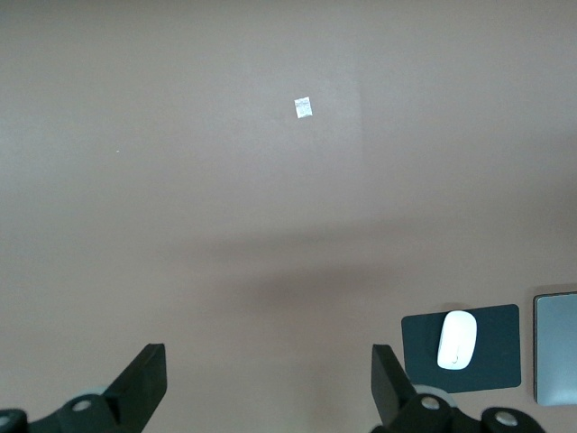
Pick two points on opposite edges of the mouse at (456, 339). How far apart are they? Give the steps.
Physical span ≈ 6.3 cm
Endpoints: (440, 337), (476, 343)
Apparent span = √((476 − 440)² + (343 − 337)²) = 36 px
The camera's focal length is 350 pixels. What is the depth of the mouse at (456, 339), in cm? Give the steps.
Depth = focal length × physical span / apparent span = 350 × 6.3 / 36 = 61.2 cm
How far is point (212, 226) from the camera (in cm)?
61.1
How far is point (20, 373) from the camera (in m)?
0.680
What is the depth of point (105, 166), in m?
0.599
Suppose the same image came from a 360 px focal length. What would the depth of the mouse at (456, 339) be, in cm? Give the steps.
Depth = focal length × physical span / apparent span = 360 × 6.3 / 36 = 63.0 cm
